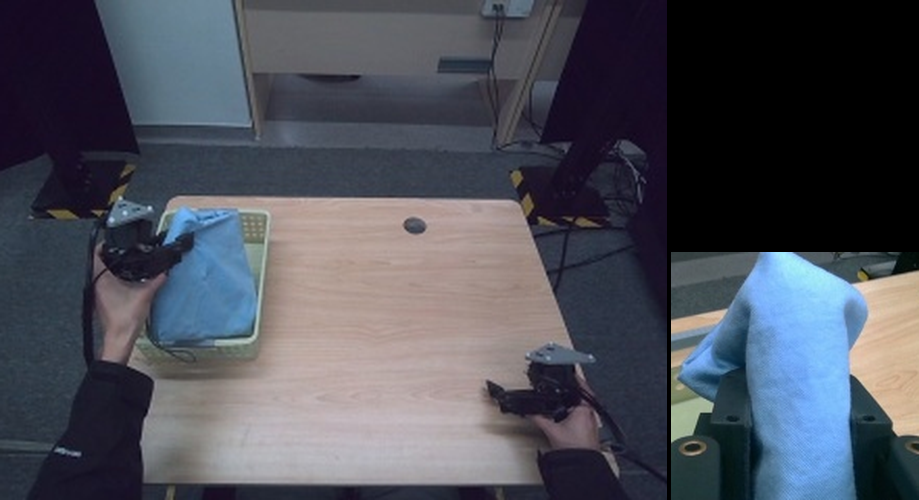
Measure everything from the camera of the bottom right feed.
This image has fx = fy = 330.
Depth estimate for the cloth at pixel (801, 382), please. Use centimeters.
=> roughly 8.0 centimeters
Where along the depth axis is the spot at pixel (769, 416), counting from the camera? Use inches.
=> roughly 3.1 inches
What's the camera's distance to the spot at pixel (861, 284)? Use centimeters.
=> roughly 54.7 centimeters
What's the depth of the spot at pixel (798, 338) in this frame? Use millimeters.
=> roughly 82 millimeters
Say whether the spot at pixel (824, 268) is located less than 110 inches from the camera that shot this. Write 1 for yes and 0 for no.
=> 1
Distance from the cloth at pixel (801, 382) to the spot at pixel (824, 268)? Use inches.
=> roughly 68.6 inches
